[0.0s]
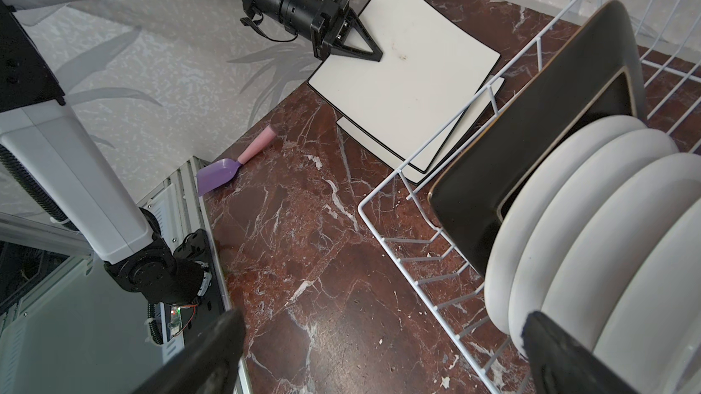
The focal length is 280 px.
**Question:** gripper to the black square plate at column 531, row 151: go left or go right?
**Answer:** Right.

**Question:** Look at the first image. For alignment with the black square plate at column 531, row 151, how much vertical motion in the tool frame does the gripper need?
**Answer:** 0.3 inches up.

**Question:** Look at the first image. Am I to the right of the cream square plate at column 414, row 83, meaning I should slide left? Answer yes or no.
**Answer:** No.

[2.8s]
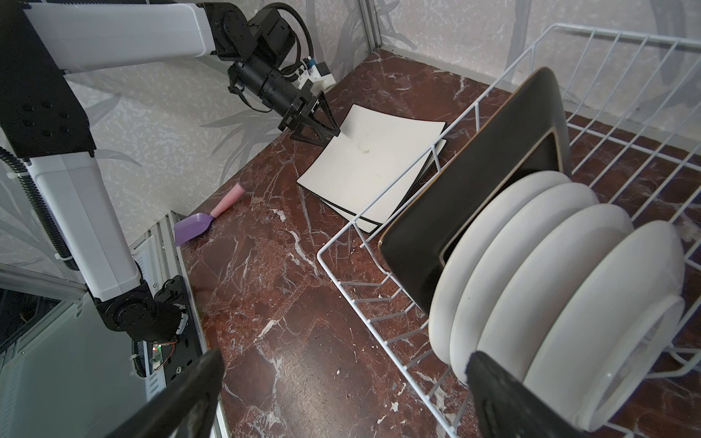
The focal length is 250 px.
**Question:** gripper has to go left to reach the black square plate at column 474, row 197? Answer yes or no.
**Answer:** No.

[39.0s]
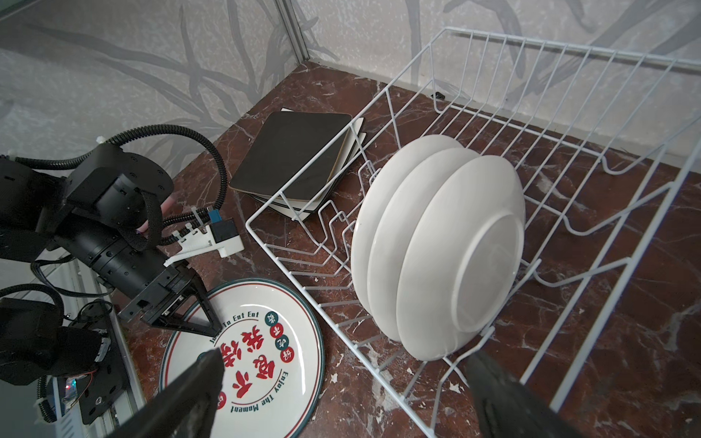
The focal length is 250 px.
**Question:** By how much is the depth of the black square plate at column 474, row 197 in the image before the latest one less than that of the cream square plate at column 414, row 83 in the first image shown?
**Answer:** 9.8 inches.

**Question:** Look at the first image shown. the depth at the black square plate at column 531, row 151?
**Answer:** 7.5 inches.

